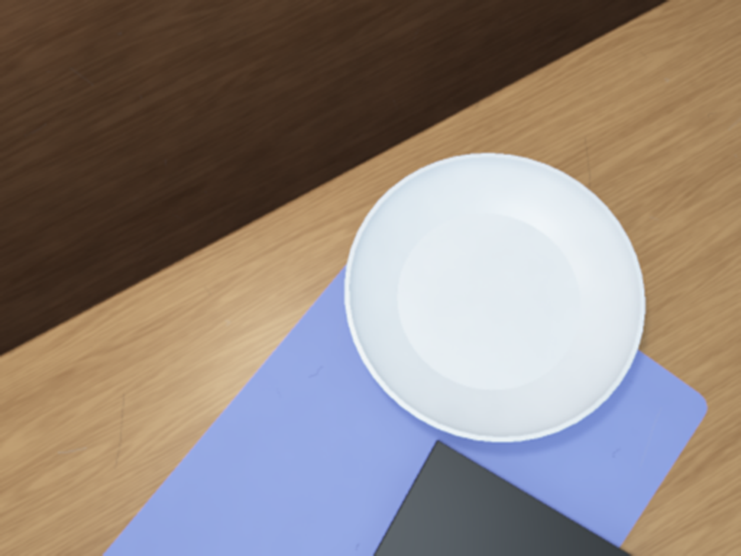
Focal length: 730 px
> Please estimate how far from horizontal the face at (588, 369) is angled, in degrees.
30°.
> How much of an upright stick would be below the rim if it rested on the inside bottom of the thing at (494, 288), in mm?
23 mm.
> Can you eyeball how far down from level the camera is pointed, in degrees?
73°.
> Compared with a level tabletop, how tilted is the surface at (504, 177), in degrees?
35°.
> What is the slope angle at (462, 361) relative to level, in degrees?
0°.
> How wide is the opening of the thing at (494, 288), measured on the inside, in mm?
190 mm.
